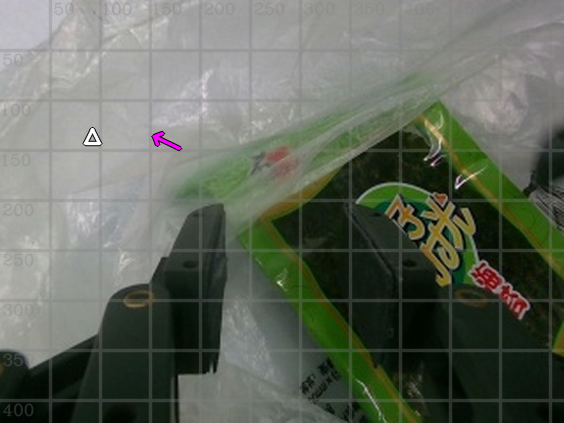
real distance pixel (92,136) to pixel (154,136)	0.02m
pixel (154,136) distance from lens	0.12m
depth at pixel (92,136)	0.13m
